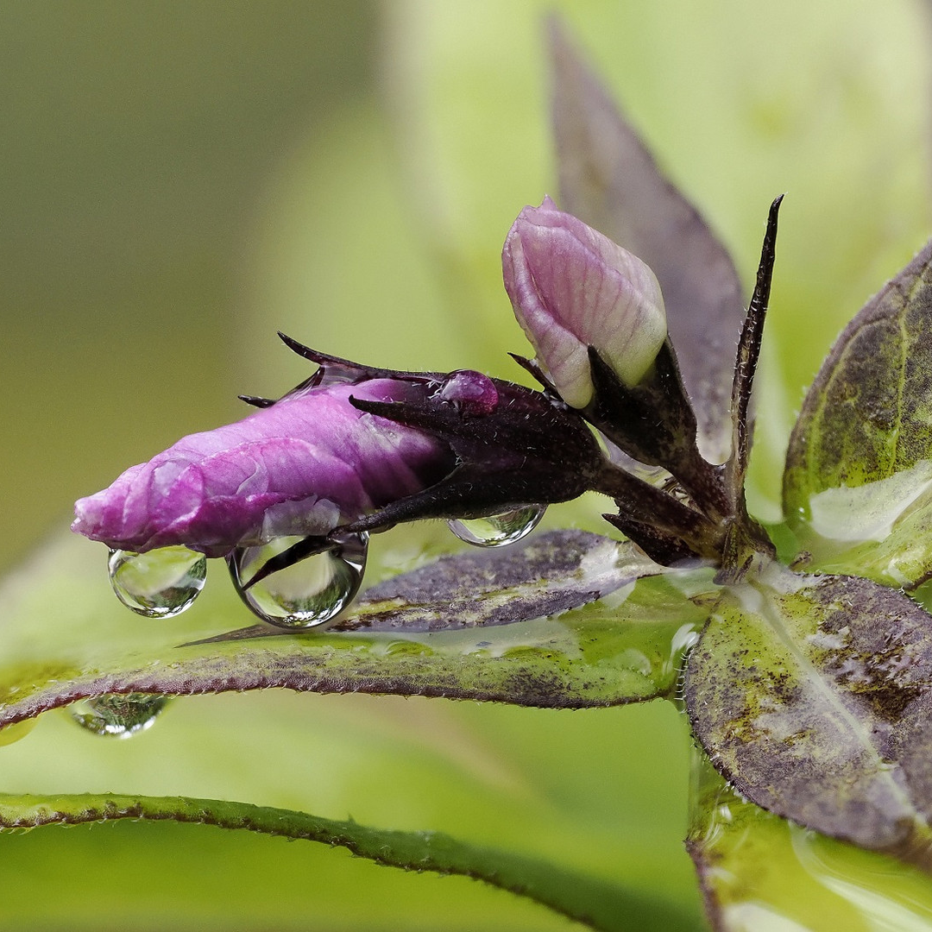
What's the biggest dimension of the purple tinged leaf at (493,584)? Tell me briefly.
close to 0.6 inches
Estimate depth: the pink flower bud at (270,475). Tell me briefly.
Estimated at 1.5 inches.
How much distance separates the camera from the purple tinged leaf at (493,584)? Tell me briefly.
That's 1.9 inches.
